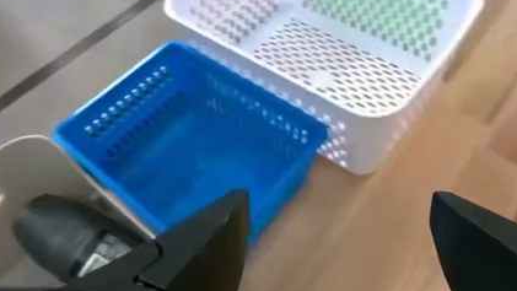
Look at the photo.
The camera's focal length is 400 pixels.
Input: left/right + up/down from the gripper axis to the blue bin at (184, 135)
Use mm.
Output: In the tool frame, pointing the fingers straight at the blue bin at (184, 135) calls for a shift of 109 mm to the left and 47 mm down.
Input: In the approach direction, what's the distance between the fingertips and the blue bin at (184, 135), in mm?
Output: For the fingertips to be even with the blue bin at (184, 135), the arm must advance 209 mm.
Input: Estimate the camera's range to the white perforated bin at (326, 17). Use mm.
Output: The distance from the camera to the white perforated bin at (326, 17) is 383 mm.
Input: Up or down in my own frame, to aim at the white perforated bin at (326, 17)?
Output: Aiming the end effector at the white perforated bin at (326, 17) requires, in the camera image, a move up.
